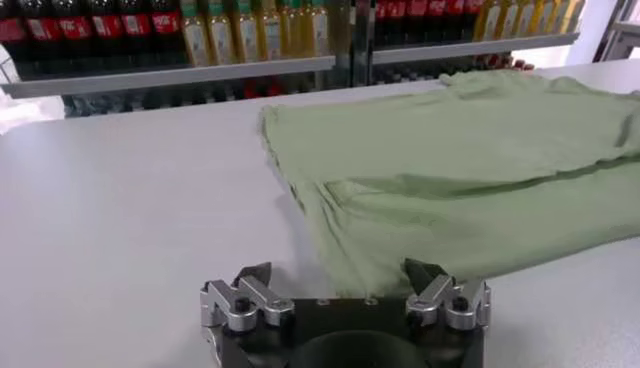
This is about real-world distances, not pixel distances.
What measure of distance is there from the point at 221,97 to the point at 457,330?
1.154m

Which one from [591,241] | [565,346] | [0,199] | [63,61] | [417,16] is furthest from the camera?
[417,16]

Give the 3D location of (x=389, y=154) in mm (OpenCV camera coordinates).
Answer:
(75, -37, 356)

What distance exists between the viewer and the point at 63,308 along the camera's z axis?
0.676ft

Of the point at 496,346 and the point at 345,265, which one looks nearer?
the point at 496,346

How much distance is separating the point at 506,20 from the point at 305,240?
127.8cm

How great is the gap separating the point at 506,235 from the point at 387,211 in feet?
0.300

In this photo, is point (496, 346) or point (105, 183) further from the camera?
point (105, 183)

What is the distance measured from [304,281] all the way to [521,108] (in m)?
0.421

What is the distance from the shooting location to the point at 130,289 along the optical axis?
0.218 meters

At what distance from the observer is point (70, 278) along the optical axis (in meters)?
0.225

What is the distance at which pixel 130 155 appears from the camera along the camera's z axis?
0.368 m

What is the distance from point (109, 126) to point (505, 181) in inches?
18.63

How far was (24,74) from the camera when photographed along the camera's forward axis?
847mm

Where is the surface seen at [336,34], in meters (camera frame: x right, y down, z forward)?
(0.049, -0.463, 0.985)

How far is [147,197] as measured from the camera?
0.302 metres

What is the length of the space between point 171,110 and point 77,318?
1.127 ft

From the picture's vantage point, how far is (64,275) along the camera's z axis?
0.747 feet

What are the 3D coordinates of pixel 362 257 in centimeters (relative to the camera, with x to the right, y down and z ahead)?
(3.0, 4.8, 23.2)

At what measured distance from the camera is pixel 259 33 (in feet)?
3.130

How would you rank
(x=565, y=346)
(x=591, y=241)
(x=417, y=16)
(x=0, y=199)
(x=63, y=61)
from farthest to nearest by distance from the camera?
(x=417, y=16)
(x=63, y=61)
(x=0, y=199)
(x=591, y=241)
(x=565, y=346)

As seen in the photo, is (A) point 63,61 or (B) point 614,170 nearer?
(B) point 614,170

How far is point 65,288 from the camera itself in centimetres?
21.9
